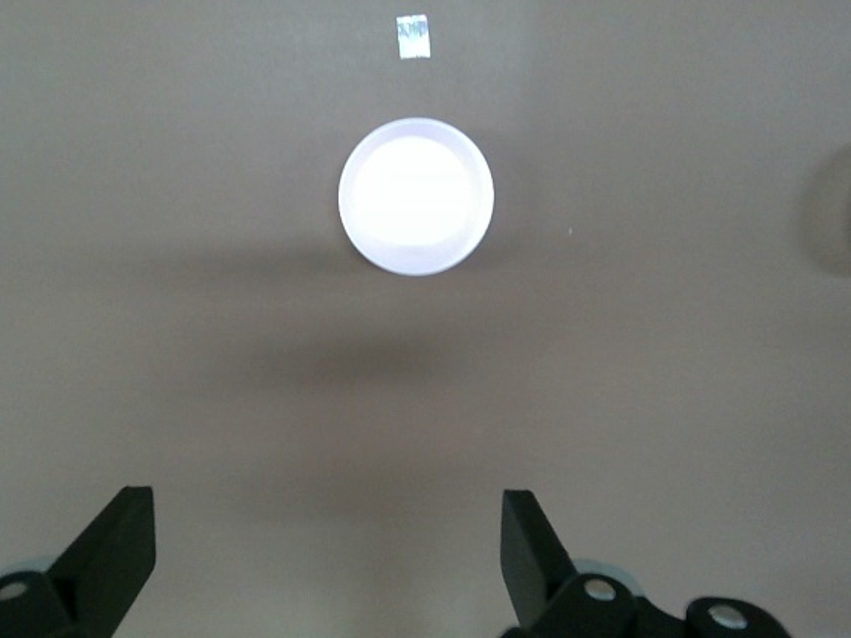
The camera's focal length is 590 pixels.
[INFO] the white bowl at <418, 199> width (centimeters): 12
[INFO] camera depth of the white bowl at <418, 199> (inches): 19
